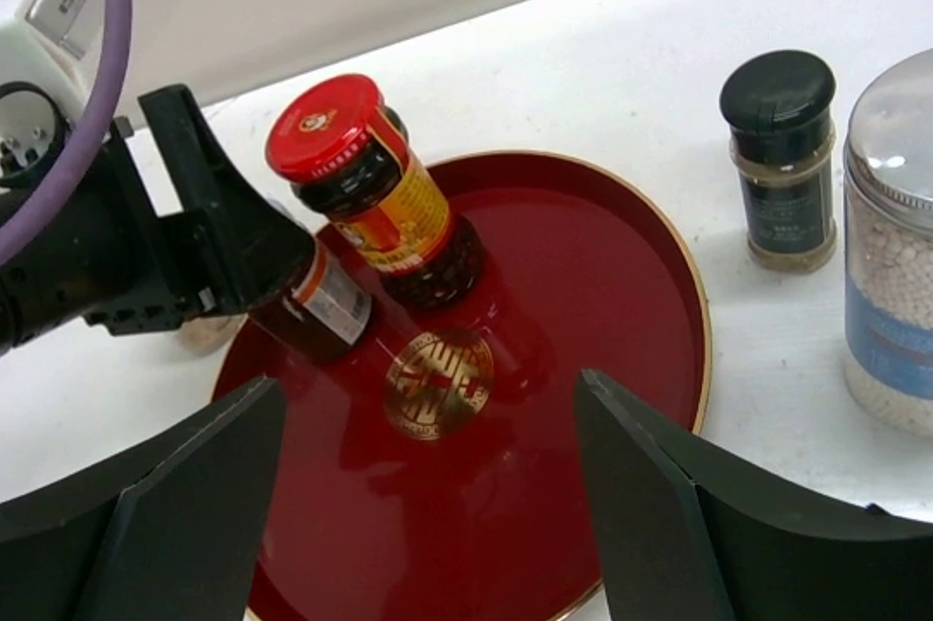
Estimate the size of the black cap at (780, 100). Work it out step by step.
Physical size ≈ 4.4 cm
Edges: (760, 55), (804, 154)
Size in the image = √((804 - 760)² + (154 - 55)²) = 108 px
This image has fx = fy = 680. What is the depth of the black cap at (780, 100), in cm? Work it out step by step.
Distance = focal length × physical size / size in the image = 680 × 4.4 / 108 = 27.7 cm
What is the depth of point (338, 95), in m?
0.335
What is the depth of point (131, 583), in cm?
7.8
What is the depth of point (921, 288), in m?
0.193
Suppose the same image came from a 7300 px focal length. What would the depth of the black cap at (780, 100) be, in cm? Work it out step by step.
Distance = focal length × physical size / size in the image = 7300 × 4.4 / 108 = 297.4 cm
